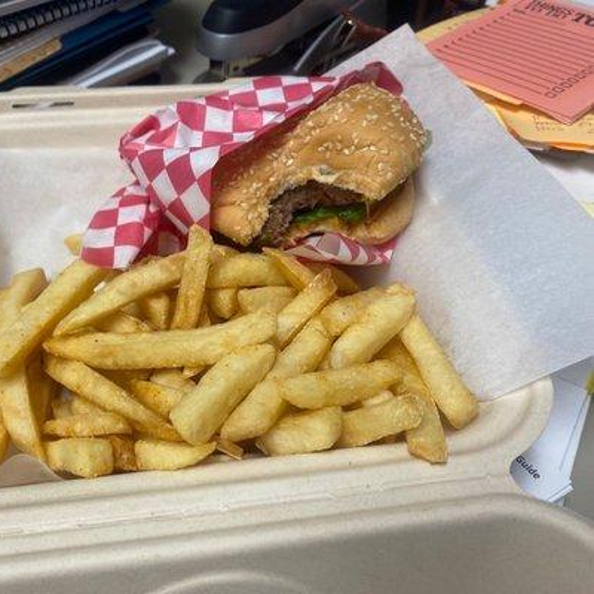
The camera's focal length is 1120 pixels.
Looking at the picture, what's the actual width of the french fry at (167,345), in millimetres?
Looks like 12 millimetres.

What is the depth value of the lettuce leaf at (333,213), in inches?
The camera is 19 inches from the lettuce leaf at (333,213).

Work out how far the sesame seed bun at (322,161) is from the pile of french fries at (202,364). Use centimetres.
Around 11 centimetres.

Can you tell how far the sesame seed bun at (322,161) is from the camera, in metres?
Approximately 0.46 metres.

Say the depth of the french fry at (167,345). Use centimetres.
Maybe 40 centimetres.

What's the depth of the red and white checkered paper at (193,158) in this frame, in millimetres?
Estimated at 450 millimetres.

